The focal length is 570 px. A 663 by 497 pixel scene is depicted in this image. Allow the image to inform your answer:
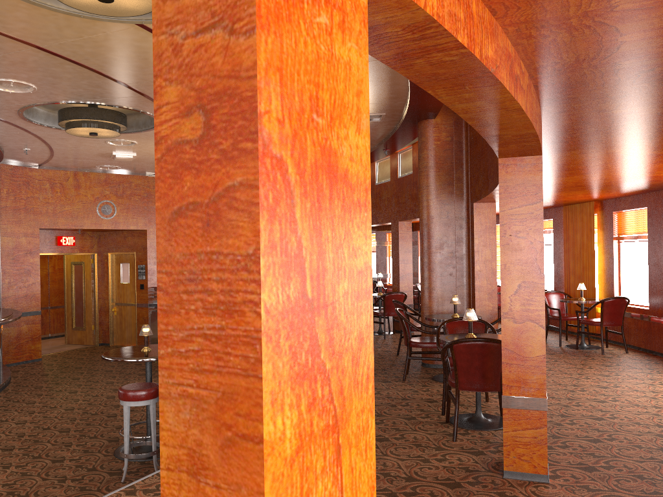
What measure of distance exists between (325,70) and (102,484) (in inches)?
184

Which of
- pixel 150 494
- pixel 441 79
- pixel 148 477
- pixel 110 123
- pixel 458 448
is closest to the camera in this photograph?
pixel 441 79

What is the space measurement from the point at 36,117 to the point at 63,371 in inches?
173

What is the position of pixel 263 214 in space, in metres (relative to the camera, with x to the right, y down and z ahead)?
(-0.11, -0.07, 0.92)

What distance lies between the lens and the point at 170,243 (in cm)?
105

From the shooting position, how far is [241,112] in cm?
94

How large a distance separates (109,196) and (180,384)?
11.2 m

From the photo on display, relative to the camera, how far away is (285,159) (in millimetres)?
966

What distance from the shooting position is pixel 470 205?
7096 mm

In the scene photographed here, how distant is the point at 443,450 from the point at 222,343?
365 cm

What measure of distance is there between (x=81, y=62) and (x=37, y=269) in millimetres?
6637

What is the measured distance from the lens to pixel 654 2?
1861 mm

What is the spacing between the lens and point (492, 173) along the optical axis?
5.64m

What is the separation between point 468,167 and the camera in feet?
23.4

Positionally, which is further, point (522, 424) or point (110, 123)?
point (110, 123)

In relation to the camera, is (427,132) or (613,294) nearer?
(427,132)

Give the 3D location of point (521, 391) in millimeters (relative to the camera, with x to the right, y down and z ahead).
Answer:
(1207, 856, 3645)

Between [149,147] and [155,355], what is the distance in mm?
4808

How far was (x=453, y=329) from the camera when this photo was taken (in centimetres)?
563

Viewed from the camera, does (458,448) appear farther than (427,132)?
No

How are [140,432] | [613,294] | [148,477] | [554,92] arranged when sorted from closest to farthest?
[554,92] → [148,477] → [140,432] → [613,294]

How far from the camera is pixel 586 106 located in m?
3.18

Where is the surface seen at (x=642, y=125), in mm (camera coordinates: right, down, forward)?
(1998, -843, 3687)
